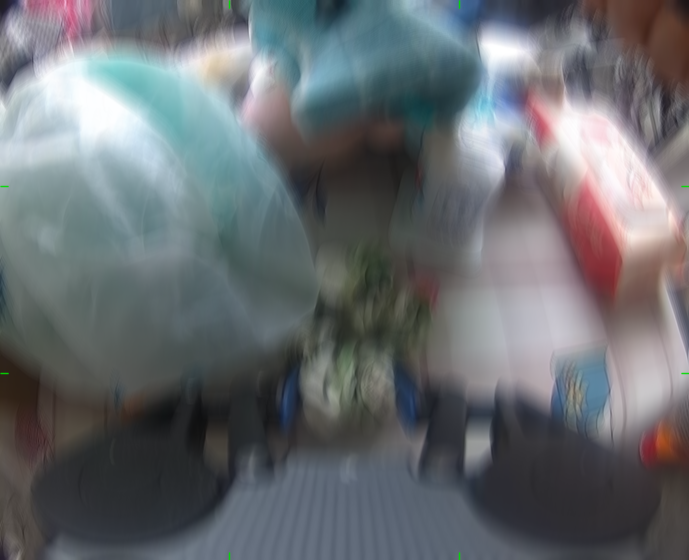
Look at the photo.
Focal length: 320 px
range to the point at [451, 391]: 9.8 centimeters
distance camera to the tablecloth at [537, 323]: 18.9 centimeters
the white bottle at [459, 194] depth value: 16.7 centimeters
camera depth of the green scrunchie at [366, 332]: 16.3 centimeters
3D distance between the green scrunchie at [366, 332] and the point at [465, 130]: 13.8 centimeters
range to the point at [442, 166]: 16.3 centimeters
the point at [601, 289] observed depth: 19.7 centimeters
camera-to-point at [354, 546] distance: 4.0 centimeters
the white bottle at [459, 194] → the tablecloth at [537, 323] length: 10.1 centimeters
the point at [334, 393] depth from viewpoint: 13.5 centimeters
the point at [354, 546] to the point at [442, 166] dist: 17.4 centimeters
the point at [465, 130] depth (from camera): 17.4 centimeters
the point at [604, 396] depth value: 16.6 centimeters
